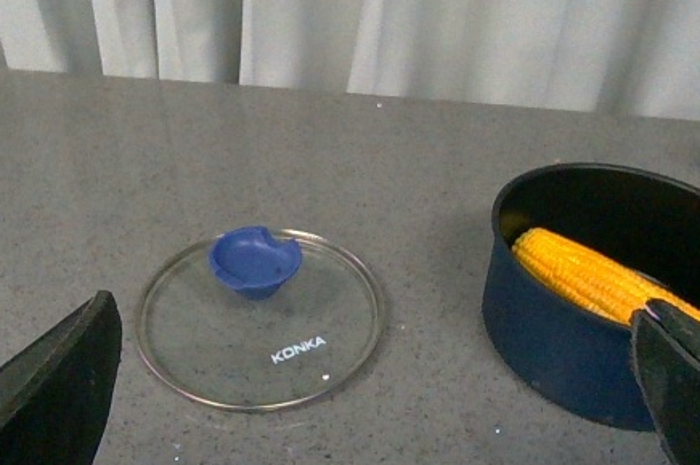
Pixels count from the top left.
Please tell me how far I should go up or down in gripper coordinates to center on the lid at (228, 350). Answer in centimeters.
Down by 23.1 centimeters

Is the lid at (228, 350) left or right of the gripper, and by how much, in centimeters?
Left by 6.3 centimeters

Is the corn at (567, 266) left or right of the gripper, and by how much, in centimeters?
Right by 15.3 centimeters

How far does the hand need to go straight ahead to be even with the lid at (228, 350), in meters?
0.229 meters

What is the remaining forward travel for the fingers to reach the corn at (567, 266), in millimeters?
246 millimeters

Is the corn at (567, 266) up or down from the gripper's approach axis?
Down

